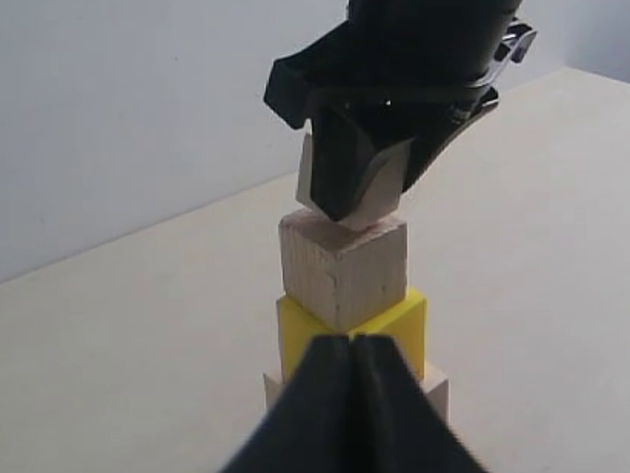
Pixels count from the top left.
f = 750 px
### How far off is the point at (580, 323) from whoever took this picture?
60.7 centimeters

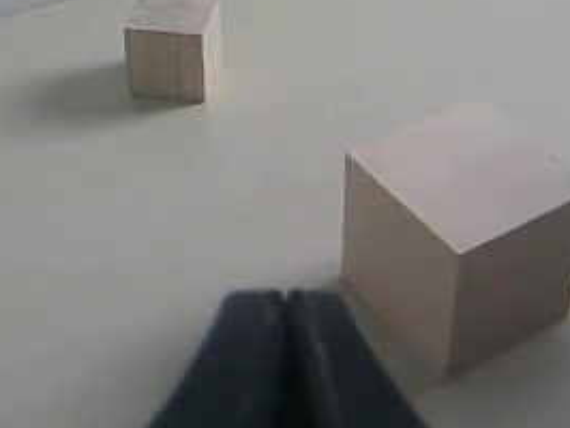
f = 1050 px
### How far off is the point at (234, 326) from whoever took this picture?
10.7 centimeters

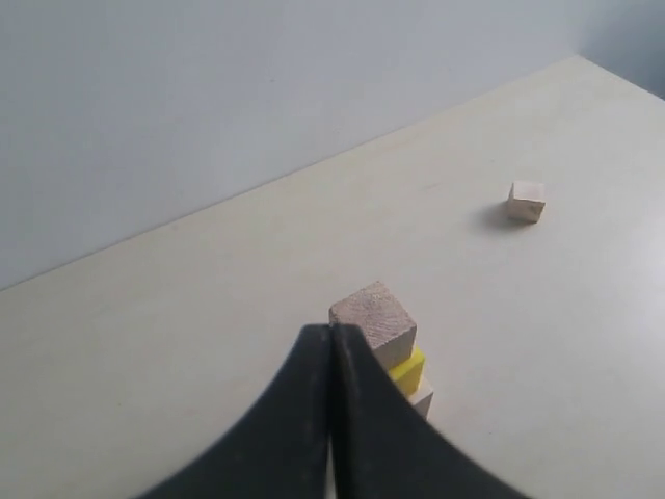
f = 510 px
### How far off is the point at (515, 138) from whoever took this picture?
83.8 centimeters

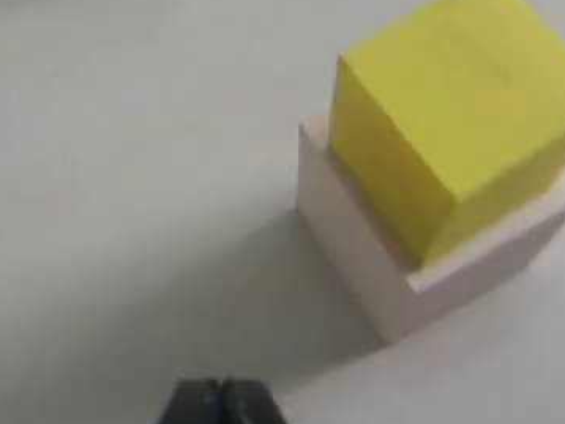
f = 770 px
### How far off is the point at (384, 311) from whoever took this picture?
33.3 centimeters

